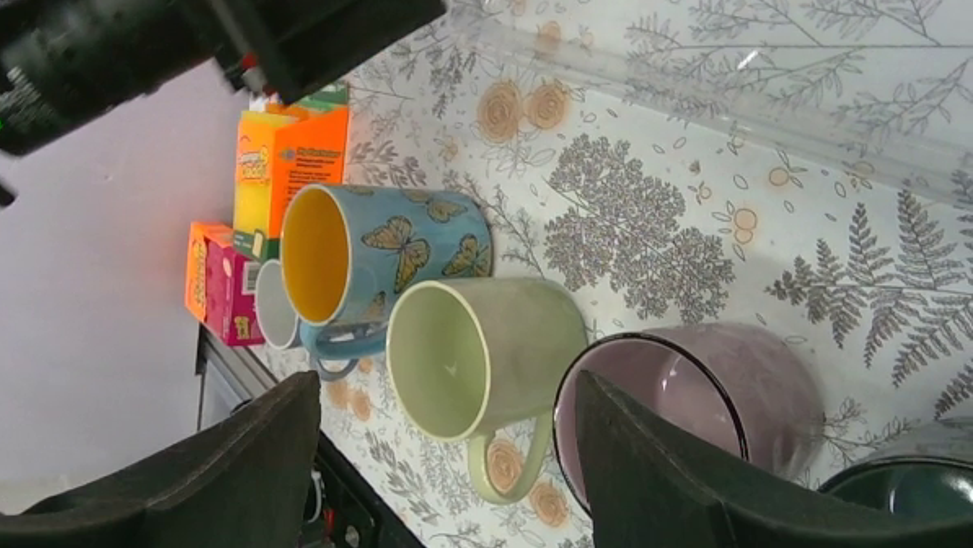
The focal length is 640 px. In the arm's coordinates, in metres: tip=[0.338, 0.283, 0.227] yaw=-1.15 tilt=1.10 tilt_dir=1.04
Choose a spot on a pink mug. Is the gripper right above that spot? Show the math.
Pink mug: at (724, 382)
Where the gripper would land: (804, 323)
Error right in the image ≈ 0.003 m
Error up in the image ≈ -0.016 m
Image right, in the arm's axes = (cos(yaw), sin(yaw)) = (cos(-1.15), sin(-1.15)) = (0.408, -0.913)
Image up, in the arm's axes = (-sin(yaw), cos(yaw)) = (0.913, 0.408)
Move = error right · image right + error up · image up = 0.003 · (0.408, -0.913) + (-0.016) · (0.913, 0.408) = (-0.013, -0.009) m
Target = tip + move = (0.338, 0.283) + (-0.013, -0.009) = (0.325, 0.274) m
Length of the move = √((-0.013)² + (-0.009)²) = 0.016 m
Lined up (within 0.02 m)? 0.016 < 0.02, so yes
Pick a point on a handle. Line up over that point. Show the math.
Handle: at (478, 444)
Where the gripper would land: (804, 323)
Error right in the image ≈ -0.139 m
Error up in the image ≈ -0.071 m
Image right, in the arm's axes = (cos(yaw), sin(yaw)) = (cos(-1.15), sin(-1.15)) = (0.408, -0.913)
Image up, in the arm's axes = (-sin(yaw), cos(yaw)) = (0.913, 0.408)
Move = error right · image right + error up · image up = -0.139 · (0.408, -0.913) + (-0.071) · (0.913, 0.408) = (-0.122, 0.098) m
Target = tip + move = (0.338, 0.283) + (-0.122, 0.098) = (0.216, 0.381) m
Length of the move = √((-0.122)² + 0.098²) = 0.156 m
Lined up before moving (within 0.02 m)? 0.156 ≥ 0.02, so no
